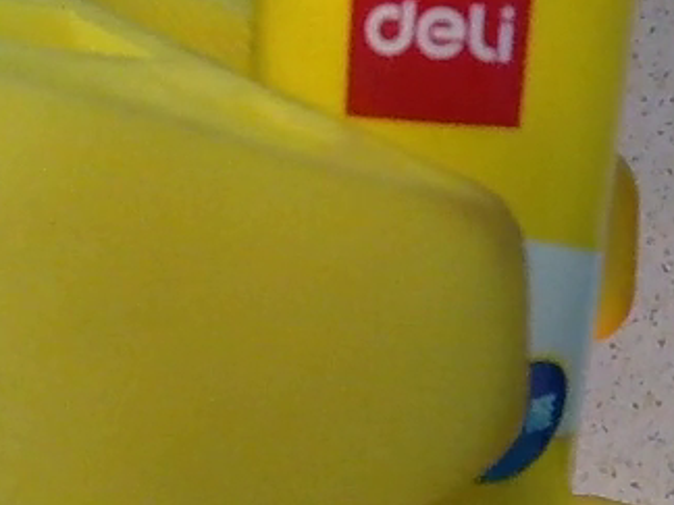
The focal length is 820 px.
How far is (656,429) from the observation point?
0.986 feet

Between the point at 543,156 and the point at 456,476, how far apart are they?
0.018m

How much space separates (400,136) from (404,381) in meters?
0.013

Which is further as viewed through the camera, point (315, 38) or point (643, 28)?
point (643, 28)

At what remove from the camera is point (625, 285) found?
65 mm

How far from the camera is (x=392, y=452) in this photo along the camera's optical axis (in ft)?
0.136

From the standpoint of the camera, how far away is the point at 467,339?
41 mm

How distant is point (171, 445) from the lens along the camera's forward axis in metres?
0.039

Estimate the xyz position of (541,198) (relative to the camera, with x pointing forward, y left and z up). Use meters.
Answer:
(0.046, -0.012, 0.003)

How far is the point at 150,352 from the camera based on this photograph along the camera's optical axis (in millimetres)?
38

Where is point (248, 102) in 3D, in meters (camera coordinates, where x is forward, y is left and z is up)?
(0.043, 0.005, 0.008)

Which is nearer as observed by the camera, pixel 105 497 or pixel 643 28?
pixel 105 497

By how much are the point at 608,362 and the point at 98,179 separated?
1.025 ft

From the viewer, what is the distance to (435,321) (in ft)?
0.132

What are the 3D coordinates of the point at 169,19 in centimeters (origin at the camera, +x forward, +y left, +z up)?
(7.8, 1.6, 2.2)

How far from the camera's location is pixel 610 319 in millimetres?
65

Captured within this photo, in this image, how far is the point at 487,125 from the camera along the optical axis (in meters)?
0.044

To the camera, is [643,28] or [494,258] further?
[643,28]
